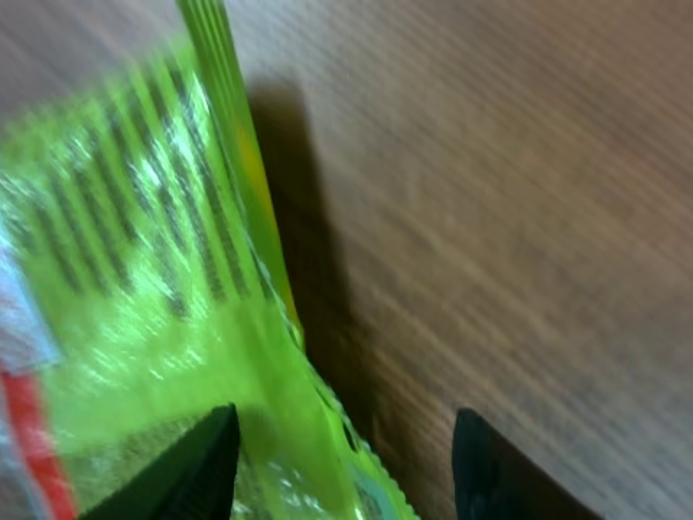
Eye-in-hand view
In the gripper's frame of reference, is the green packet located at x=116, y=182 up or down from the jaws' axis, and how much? up by 41 millimeters
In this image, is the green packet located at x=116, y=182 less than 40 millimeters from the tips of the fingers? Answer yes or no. no
